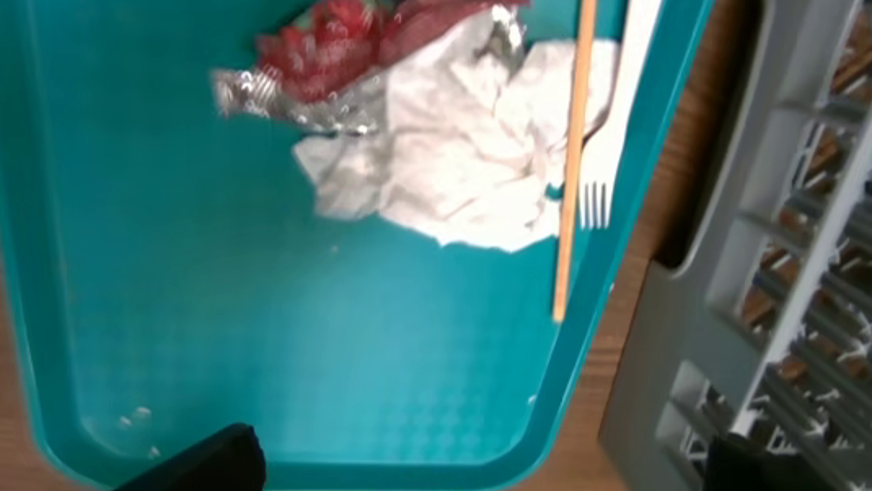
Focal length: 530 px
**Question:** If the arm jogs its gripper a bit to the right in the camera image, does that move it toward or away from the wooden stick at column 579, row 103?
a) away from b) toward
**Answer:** b

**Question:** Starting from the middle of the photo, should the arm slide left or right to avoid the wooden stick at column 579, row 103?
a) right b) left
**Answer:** b

